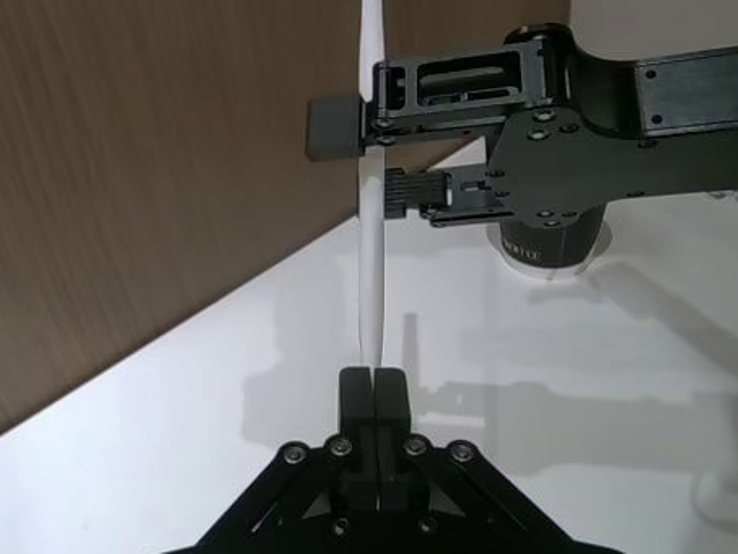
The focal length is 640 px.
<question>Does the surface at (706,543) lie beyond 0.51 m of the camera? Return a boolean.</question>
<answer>False</answer>
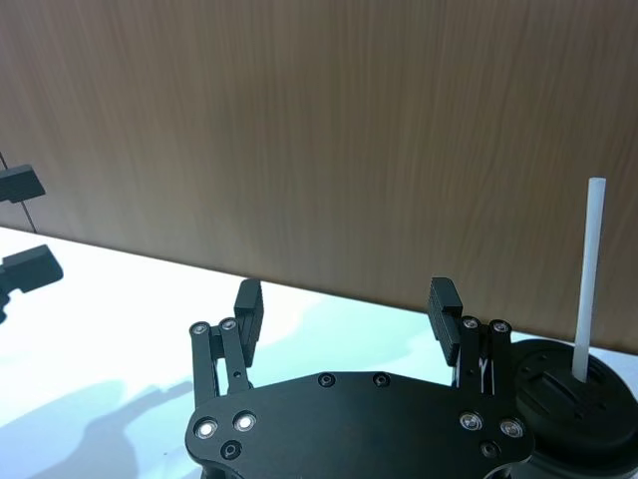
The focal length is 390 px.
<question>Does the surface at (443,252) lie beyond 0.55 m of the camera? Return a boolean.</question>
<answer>False</answer>
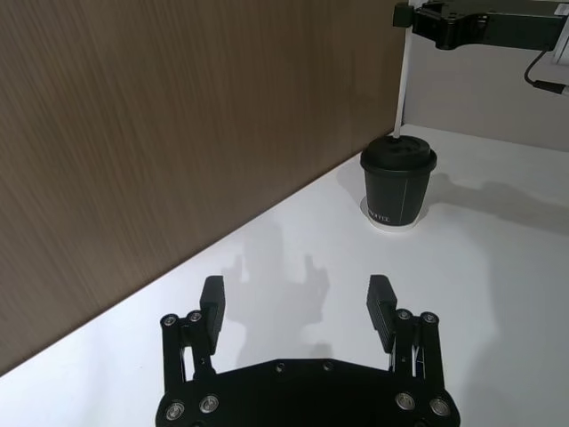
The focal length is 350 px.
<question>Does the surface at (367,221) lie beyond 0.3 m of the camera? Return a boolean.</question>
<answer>True</answer>
